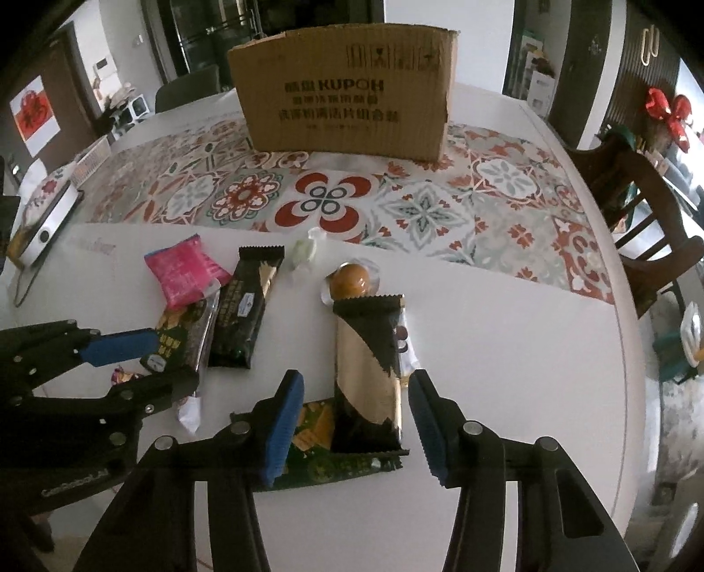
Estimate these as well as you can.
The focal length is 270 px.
Q: Give the depth of the pale green sweet located at (304, 258) relative to the camera. Answer in mm. Reply in plain English.
A: 188 millimeters, roughly.
Q: In this picture, how far from the camera is the round brown sweet located at (349, 281) in mm? Reply in plain English.
A: 172 millimeters.
Q: Where along the depth axis is the spot at (519, 222), counting from the camera in mm? Reply in plain English.
A: About 211 millimeters.
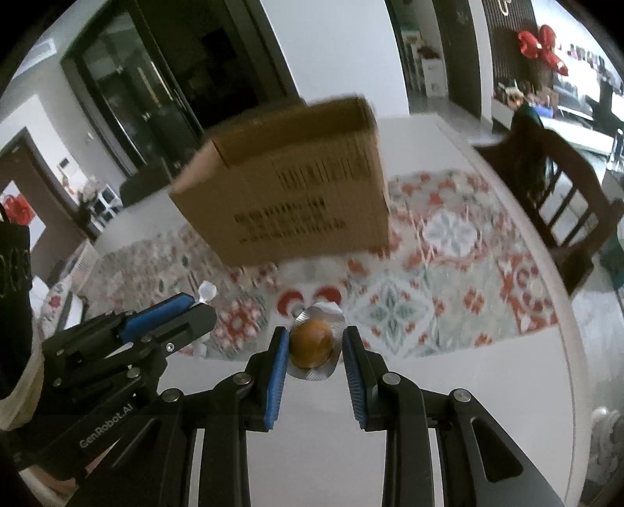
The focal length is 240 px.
Q: Give the depth of the silver-edged wrapper located at (312, 341) relative to the camera. Answer in mm. Reply in plain English.
A: 116 millimeters, roughly.
Q: In this picture, how far from the camera is the spot at (175, 279) in mm? Reply in plain English.
A: 375 millimeters.
Q: Where along the depth axis is the spot at (322, 276), counting from the camera in mm? Reply in plain English.
A: About 287 millimeters.
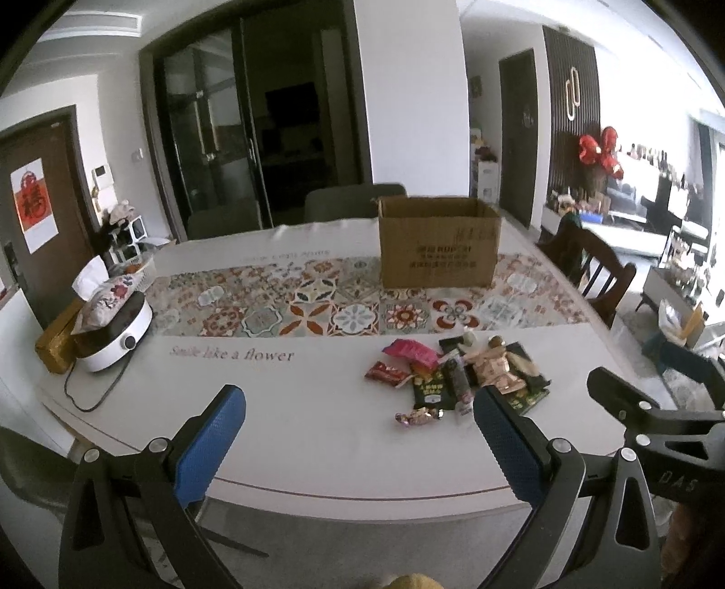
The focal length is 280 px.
Q: Give the depth of the spot at (334, 322) relative to the camera. Answer in mm. Reply in plain English.
A: 493 millimeters, roughly.
Q: In this picture, how far from the camera is the patterned runner located at (281, 304) in mm? Reply in plain English.
A: 555 millimeters.
Q: Where along the depth axis is the open cardboard box located at (438, 243), counting from the camera in mm? Reply in plain English.
A: About 485 millimeters.
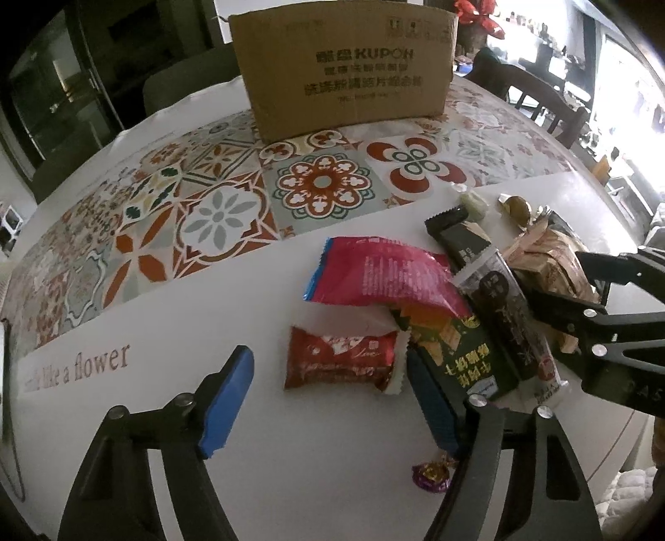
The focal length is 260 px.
Q: Give the depth of the spot at (387, 422) relative to the camera. Answer in mm. Reply in plain English.
A: 112 millimeters, roughly.
Q: In this picture, how far from the camera is the red packet located at (339, 362) in mm? Reply in plain English.
A: 113 millimeters.
Q: Where along the depth axis is the spot at (210, 392), counting from the camera in mm? Reply in plain English.
A: About 72 millimeters.
